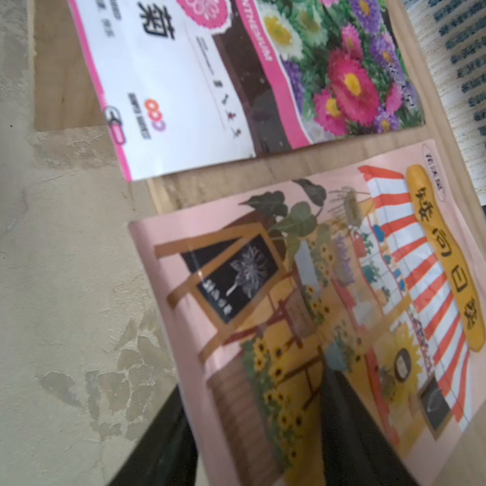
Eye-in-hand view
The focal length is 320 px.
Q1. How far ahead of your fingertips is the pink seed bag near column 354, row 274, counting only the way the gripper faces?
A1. About 3.4 cm, forward only.

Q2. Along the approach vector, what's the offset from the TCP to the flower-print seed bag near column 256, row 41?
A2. 7.0 cm from the fingertips.

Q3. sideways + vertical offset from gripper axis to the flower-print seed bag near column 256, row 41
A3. You'd move 0.3 cm left and 8.8 cm up.

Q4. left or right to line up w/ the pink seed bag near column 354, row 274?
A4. Pretty sure it's right.

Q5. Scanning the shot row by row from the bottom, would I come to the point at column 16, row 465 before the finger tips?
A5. Yes.

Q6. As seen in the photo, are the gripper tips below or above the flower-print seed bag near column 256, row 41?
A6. The gripper tips appear below the flower-print seed bag near column 256, row 41 in the photo.

